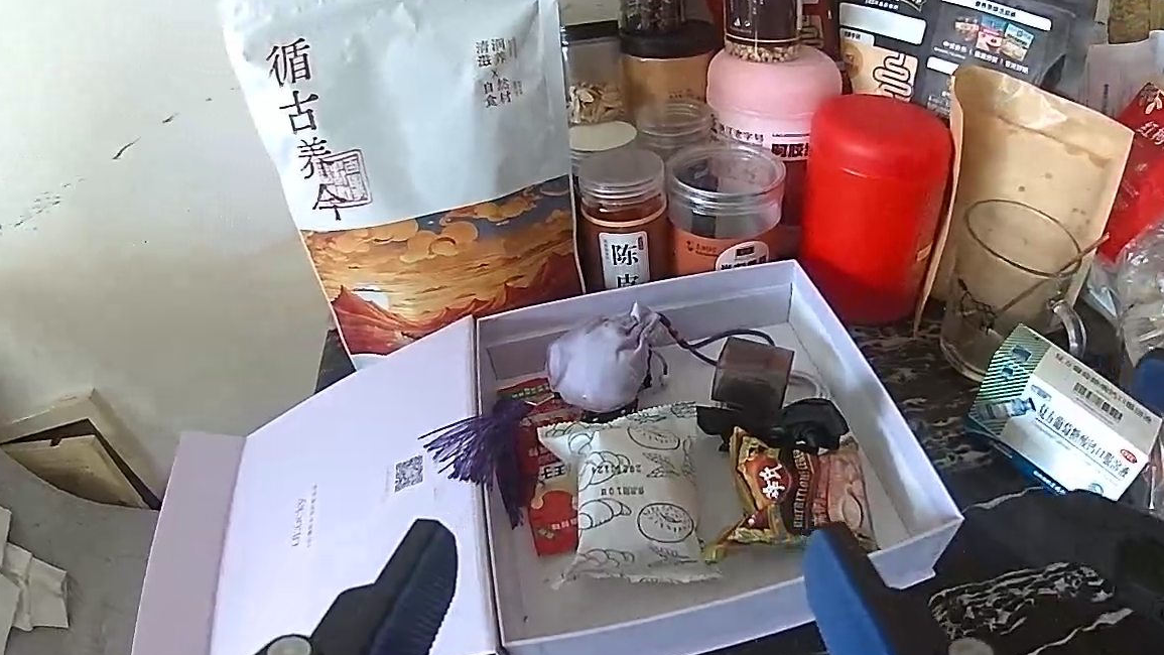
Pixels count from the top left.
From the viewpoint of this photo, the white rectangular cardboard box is 32 cm away.
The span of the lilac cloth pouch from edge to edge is 7 cm.
